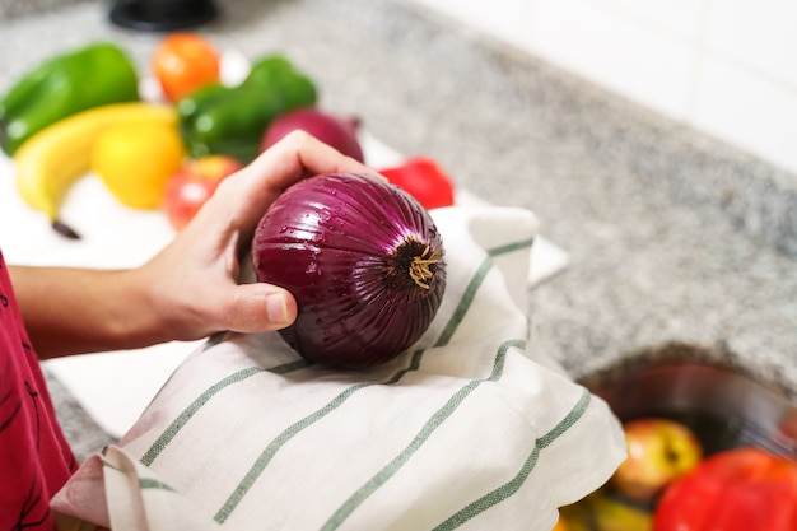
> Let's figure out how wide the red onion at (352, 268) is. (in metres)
0.098
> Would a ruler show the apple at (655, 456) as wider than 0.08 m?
nope
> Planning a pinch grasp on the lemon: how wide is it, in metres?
0.069
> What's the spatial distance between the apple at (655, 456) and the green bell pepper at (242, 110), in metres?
0.421
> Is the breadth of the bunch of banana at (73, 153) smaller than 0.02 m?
nope
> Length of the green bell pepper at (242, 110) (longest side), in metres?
0.110
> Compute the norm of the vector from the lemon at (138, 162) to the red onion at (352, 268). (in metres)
0.392
